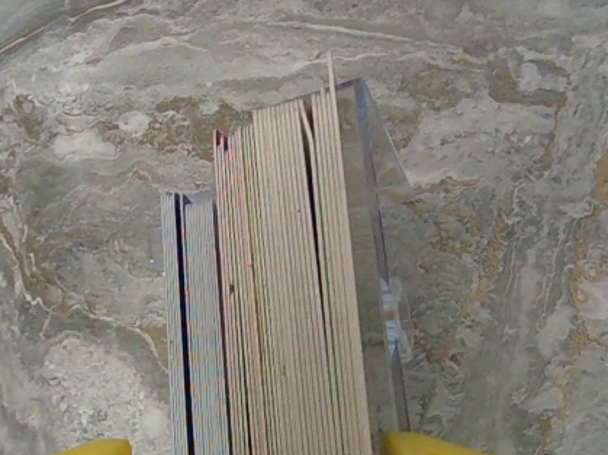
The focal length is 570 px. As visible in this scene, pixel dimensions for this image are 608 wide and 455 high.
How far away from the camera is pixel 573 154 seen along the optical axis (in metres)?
0.202

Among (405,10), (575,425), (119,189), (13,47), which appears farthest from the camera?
(13,47)

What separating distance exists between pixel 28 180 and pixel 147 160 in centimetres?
7.1

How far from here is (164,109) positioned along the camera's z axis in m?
0.259

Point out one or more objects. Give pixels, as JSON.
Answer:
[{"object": "credit cards", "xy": [285, 336]}, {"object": "clear rack", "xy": [378, 190]}]

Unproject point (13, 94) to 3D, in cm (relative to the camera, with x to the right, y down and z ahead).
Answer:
(-15.5, -7.1, 29.2)

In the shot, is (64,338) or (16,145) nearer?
(64,338)

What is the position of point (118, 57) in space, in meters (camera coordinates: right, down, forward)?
(-0.092, -0.084, 0.274)

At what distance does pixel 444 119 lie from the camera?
0.218 meters

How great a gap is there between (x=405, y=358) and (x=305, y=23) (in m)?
0.145

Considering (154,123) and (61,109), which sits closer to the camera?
(154,123)

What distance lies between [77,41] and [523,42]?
8.28 inches

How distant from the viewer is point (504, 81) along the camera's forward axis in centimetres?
21.5

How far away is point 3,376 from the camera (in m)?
0.254

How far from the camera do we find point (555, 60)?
211mm

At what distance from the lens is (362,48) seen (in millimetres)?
235

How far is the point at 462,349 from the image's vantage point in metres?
0.199
